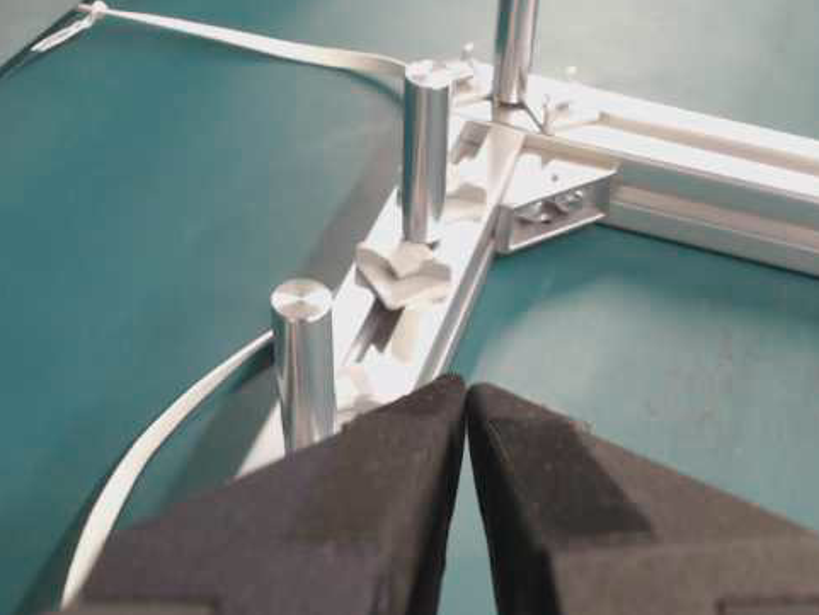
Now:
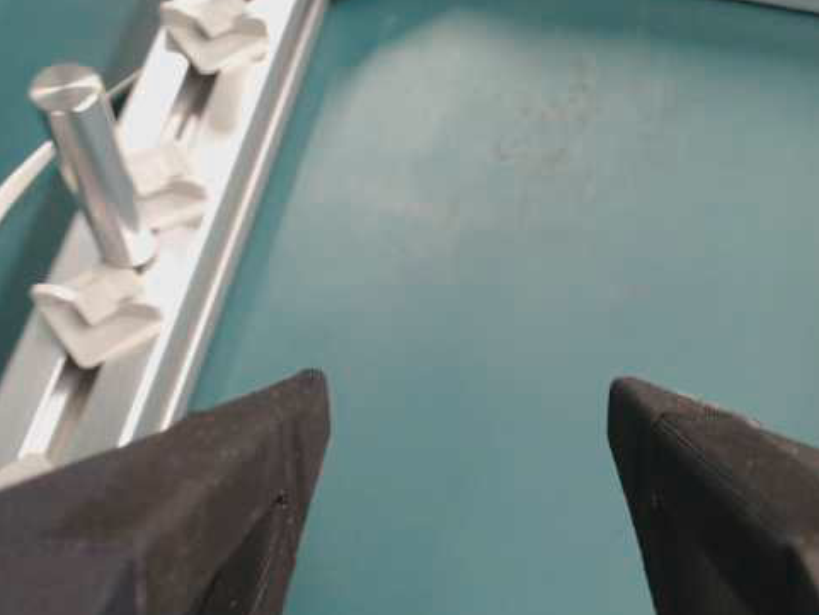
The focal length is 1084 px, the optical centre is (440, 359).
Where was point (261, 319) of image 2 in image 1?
hidden
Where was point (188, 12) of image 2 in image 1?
[380, 253]
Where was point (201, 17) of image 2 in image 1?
[391, 259]
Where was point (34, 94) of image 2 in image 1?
[278, 301]
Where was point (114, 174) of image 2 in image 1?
[323, 381]
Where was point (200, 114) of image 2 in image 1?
[380, 345]
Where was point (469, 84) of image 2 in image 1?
[620, 343]
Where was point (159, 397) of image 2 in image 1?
hidden
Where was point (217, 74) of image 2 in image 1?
[401, 309]
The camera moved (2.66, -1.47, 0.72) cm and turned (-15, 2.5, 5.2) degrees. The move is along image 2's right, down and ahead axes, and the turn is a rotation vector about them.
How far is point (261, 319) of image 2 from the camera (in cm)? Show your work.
Same point in image 1: hidden, so can't triangulate
Depth ≈ 25.9 cm
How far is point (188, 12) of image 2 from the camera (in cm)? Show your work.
Same point in image 1: (380, 253)
Lens distortion: small
With the camera's turn undone = (380, 253) rotated by (15, -2.5, -5.2) degrees = (303, -40)
Shift in x = 303 - 188 = 115 px
Pixels from centre = 303 - 440 = -137 px
Depth = (focal length * move right - pixels from centre * move ahead) / shift = (1084 * 2.66 - (-137) * 0.72) / 115 = (2883.44 - (-98.64)) / 115 = 2982.08 / 115 = 25.9 cm
